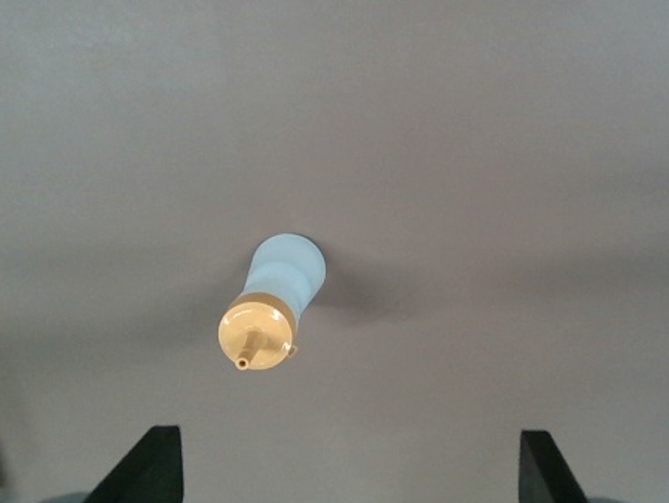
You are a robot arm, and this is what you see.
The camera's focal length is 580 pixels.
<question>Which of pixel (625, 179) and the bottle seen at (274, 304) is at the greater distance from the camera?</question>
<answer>Pixel (625, 179)</answer>
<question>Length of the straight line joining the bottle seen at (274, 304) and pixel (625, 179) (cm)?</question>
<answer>Approximately 34.1 cm</answer>
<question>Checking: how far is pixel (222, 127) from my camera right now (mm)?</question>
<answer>Approximately 538 mm</answer>
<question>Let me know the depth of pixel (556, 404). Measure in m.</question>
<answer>Approximately 0.582 m</answer>
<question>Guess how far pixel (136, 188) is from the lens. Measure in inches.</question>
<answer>Approximately 22.2 in</answer>
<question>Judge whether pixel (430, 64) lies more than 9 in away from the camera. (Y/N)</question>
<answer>Y</answer>
